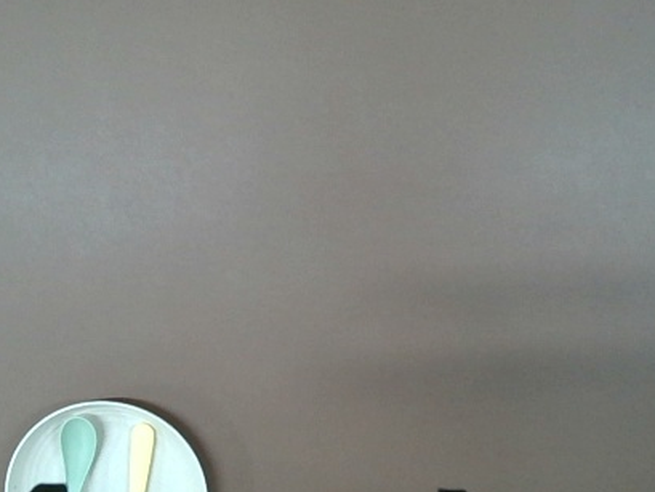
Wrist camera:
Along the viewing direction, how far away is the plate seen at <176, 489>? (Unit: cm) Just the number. 59.7
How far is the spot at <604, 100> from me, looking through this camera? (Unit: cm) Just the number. 61.7
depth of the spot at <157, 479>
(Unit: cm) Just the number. 59.6
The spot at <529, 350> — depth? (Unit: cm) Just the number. 61.8
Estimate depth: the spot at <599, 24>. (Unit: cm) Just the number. 61.5
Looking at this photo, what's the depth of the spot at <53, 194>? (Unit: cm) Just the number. 59.0
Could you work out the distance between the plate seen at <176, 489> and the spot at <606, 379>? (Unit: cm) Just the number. 44.2
